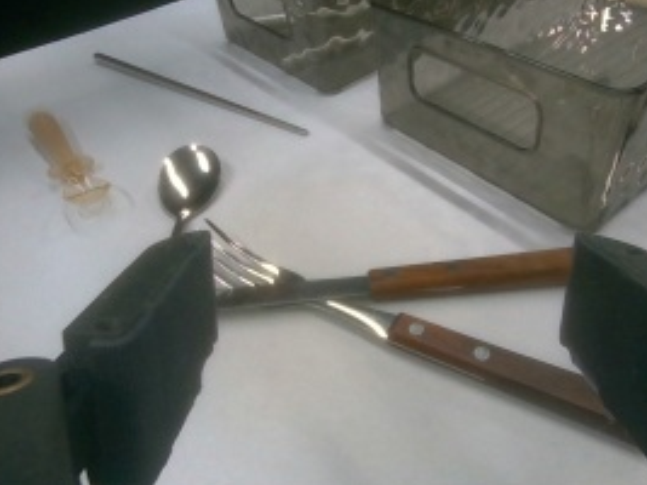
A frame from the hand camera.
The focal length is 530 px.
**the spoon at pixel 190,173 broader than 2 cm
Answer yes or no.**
yes

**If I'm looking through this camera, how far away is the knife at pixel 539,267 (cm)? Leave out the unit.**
22.4

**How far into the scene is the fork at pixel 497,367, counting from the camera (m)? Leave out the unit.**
0.192

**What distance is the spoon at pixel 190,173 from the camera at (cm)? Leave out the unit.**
30.0

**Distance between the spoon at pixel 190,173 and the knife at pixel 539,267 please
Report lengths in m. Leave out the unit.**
0.192

